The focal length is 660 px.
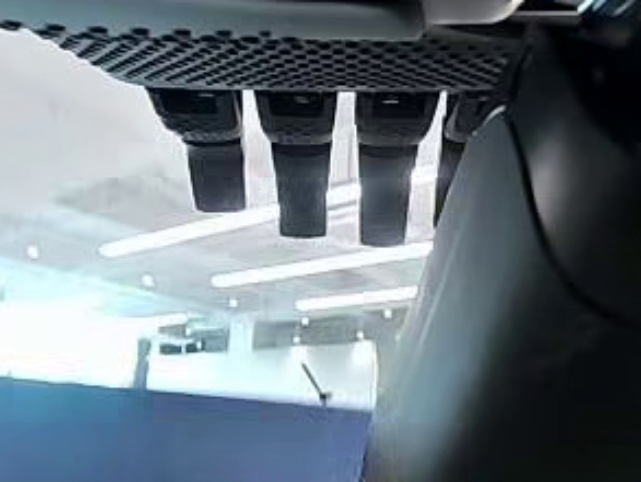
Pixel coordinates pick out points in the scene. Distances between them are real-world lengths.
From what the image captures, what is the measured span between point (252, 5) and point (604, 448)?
5.0 cm

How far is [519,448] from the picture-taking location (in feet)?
0.199

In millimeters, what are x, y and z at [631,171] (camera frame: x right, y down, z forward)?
(24, -5, 49)

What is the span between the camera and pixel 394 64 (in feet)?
0.268

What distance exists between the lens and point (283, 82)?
0.090m

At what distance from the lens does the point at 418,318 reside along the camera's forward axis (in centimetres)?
7.1

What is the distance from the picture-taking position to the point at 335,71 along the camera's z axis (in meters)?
0.083

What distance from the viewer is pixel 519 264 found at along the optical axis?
0.056m

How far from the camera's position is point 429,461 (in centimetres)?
6.8

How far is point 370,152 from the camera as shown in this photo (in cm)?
15.1

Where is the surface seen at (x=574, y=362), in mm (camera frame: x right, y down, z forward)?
(21, 10, 55)

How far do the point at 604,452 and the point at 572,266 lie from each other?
0.058 feet

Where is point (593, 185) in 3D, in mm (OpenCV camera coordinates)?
(21, -4, 51)

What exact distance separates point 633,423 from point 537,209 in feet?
0.066

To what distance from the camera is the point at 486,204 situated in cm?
6.0
